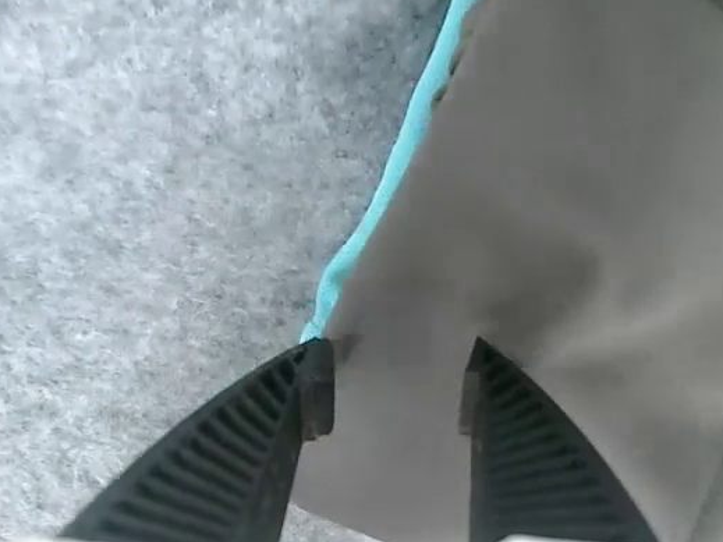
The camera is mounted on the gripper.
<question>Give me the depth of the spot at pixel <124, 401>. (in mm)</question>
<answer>185</answer>
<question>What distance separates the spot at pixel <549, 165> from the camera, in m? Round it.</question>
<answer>0.13</answer>
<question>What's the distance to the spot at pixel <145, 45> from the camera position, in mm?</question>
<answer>145</answer>
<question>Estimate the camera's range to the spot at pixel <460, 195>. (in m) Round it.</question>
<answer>0.13</answer>
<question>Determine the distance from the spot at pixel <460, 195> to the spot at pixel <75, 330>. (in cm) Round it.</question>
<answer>11</answer>
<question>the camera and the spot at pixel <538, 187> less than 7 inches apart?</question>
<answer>Yes</answer>
